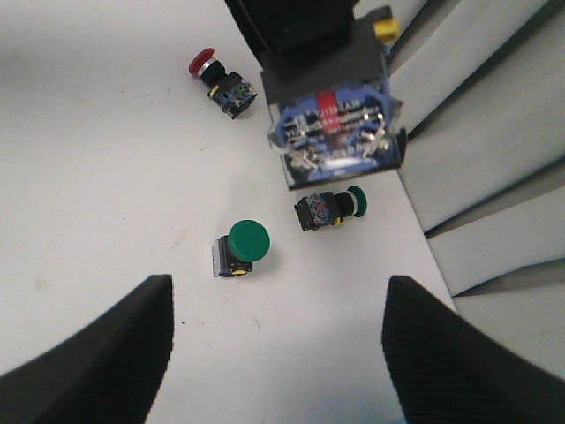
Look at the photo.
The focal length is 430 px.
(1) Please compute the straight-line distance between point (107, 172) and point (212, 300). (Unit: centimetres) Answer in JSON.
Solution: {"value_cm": 16.6}
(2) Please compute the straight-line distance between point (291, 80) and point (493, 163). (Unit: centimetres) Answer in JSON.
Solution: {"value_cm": 40.6}
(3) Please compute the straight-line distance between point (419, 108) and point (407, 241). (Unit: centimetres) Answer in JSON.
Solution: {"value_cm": 16.8}
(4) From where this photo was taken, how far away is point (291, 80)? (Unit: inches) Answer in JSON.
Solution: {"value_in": 4.4}
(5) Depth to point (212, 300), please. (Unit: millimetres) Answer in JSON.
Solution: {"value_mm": 432}
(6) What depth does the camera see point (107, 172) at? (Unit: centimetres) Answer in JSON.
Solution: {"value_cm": 43.7}
